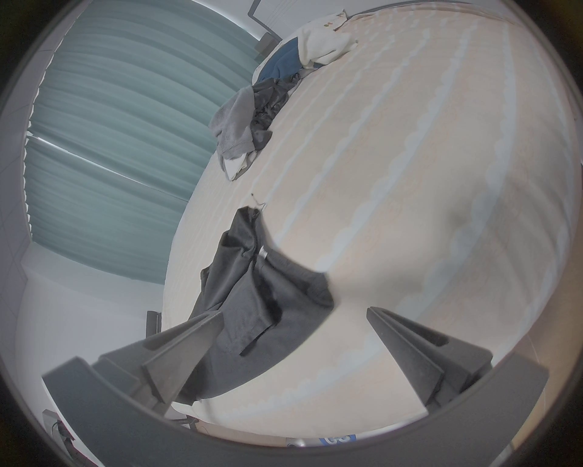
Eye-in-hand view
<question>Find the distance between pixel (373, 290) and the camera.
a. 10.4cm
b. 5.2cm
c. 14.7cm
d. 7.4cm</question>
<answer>a</answer>
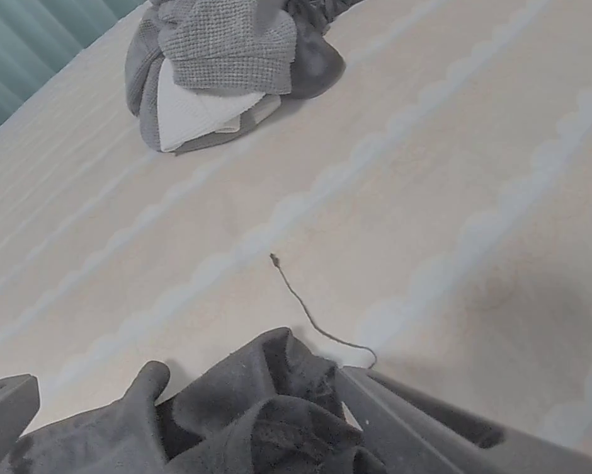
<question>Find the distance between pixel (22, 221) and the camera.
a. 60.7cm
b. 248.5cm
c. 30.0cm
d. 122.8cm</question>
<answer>c</answer>
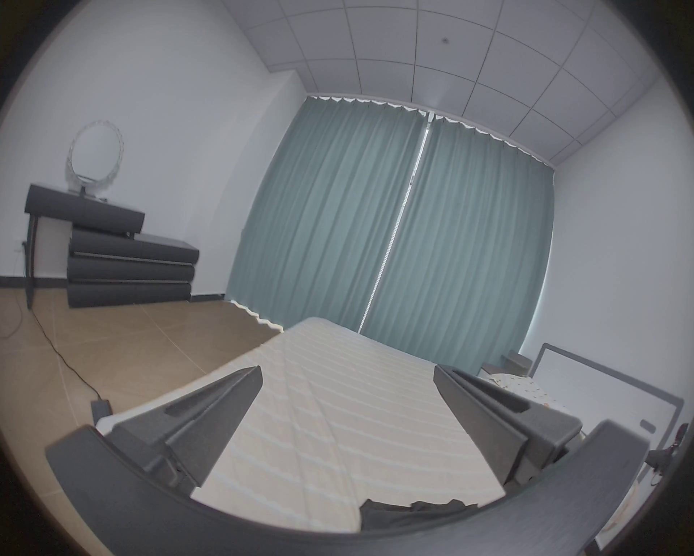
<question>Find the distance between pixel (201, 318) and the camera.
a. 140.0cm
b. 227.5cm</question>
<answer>a</answer>
